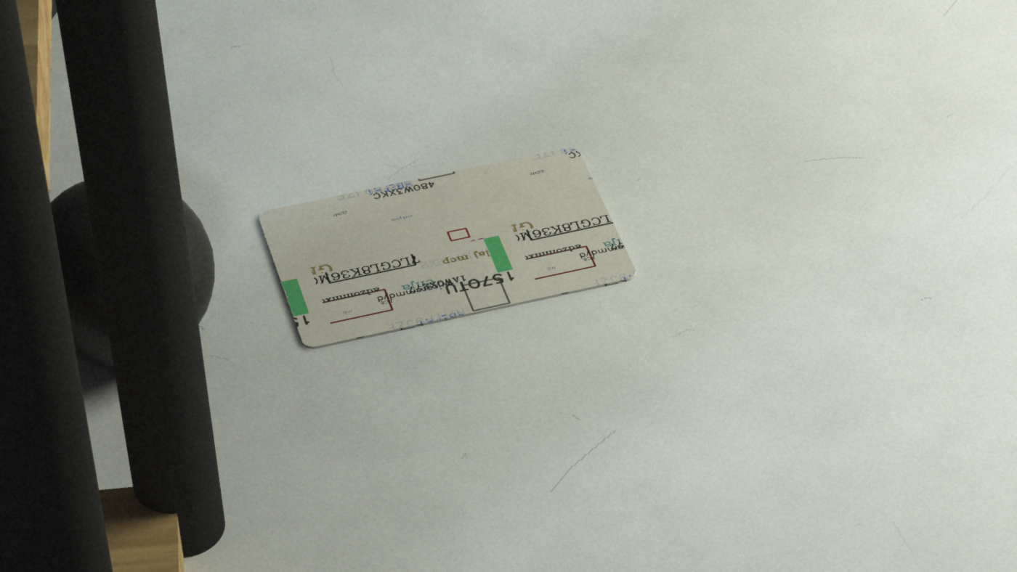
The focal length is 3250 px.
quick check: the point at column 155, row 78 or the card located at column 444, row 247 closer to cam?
point at column 155, row 78
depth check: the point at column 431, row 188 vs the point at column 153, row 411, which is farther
point at column 431, row 188
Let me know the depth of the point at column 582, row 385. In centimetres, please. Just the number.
78.6
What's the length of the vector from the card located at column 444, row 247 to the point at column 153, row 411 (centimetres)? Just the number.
13.0
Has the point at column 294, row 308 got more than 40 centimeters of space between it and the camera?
Yes
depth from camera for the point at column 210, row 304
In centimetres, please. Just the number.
81.2
